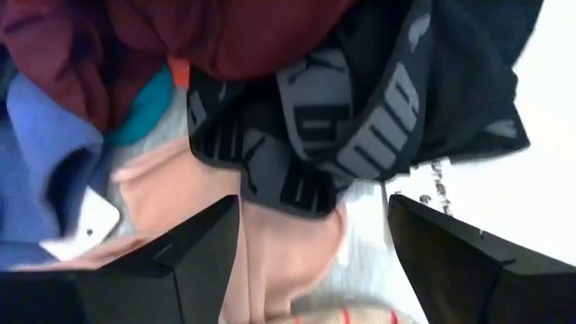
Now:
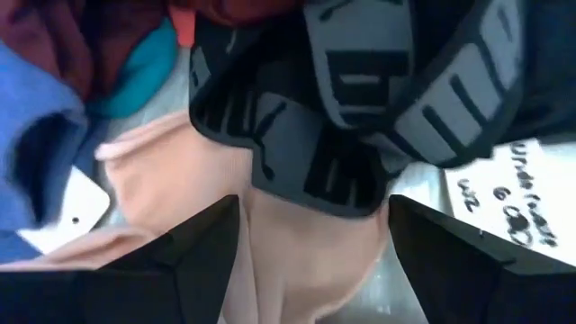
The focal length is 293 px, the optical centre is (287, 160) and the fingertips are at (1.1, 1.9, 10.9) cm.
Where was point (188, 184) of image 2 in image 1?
[188, 199]
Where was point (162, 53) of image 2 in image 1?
[161, 92]
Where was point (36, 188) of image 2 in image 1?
[60, 206]
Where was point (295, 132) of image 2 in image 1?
[273, 159]
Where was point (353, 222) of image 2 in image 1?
[315, 223]
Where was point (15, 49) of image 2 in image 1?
[57, 101]
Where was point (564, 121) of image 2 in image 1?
[461, 146]
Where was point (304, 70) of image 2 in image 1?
[279, 115]
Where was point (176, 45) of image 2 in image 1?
[172, 85]
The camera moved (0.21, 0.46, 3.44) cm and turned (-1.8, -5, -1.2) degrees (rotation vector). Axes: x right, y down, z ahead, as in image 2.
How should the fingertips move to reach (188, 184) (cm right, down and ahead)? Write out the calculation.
In image 1: (188, 199)
Lens distortion: small
With the camera's turn undone = (188, 199) rotated by (1.8, 5, 1.2) degrees = (215, 187)
Parallax in x = 215 − 188 = 27 px
Pixels from centre = 215 − 287 = -72 px
Depth = (focal length × move right − pixels from centre × move ahead) / parallax = (293 × 0.21 − (-72) × 3.44) / 27 = (61.53 − (-247.68)) / 27 = 309.21 / 27 = 11.5 cm
Right of the camera = (x − centre x) × depth / focal length = (188 − 287) × 11.5 / 293 = -3.9 cm
Down from the camera = (y − centre y) × depth / focal length = (184 − 160) × 11.5 / 293 = 0.9 cm
Offset = (right, down, depth) − fingertips = (-3.9, 0.9, 11.5) − (1.1, 1.9, 10.9) = (-5.0, -1.0, 0.6) cm
Between the fingers? maybe
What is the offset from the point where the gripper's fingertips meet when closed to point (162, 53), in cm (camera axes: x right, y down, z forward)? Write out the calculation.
In image 1: (161, 92)
Lens distortion: small
With the camera's turn undone = (161, 92) rotated by (1.8, 5, 1.2) degrees = (191, 82)
Parallax in x = 191 − 162 = 29 px
Pixels from centre = 191 − 287 = -96 px
Depth = (focal length × move right − pixels from centre × move ahead) / parallax = (293 × 0.21 − (-96) × 3.44) / 29 = (61.53 − (-330.24)) / 29 = 391.77 / 29 = 13.5 cm
Right of the camera = (x − centre x) × depth / focal length = (162 − 287) × 13.5 / 293 = -5.8 cm
Down from the camera = (y − centre y) × depth / focal length = (53 − 160) × 13.5 / 293 = -4.9 cm
Offset = (right, down, depth) − fingertips = (-5.8, -4.9, 13.5) − (1.1, 1.9, 10.9) = (-6.9, -6.8, 2.6) cm
Between the fingers? no
